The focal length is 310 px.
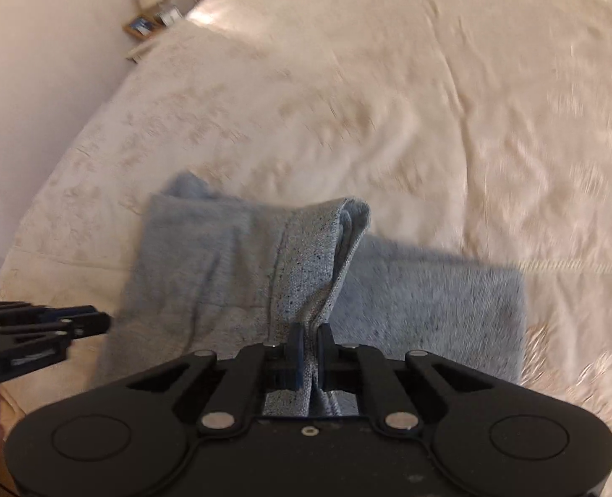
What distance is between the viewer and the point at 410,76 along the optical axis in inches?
13.26

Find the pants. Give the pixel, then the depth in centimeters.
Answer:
[304,265], 16.9 centimeters

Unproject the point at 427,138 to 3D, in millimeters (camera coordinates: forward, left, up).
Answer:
(281, -121, 111)

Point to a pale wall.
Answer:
(22,105)

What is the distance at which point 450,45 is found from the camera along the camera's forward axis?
1.172 ft

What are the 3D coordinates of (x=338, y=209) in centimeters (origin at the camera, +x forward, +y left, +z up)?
(17.8, -1.9, 2.3)

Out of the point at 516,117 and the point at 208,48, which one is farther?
the point at 208,48

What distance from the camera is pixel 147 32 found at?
1323 mm

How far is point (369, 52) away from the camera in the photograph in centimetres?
39.3

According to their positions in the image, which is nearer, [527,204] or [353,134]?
[527,204]

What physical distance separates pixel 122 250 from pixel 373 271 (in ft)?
1.00

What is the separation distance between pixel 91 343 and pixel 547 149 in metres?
0.54

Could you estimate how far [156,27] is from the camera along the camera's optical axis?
133.9cm

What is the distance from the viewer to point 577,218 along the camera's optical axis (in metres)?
0.20

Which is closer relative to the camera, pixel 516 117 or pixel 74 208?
pixel 516 117

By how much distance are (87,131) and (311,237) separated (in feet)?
2.65

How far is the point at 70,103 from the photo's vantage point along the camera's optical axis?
1.11 m

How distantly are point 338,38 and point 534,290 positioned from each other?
0.48m

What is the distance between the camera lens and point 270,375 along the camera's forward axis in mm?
91
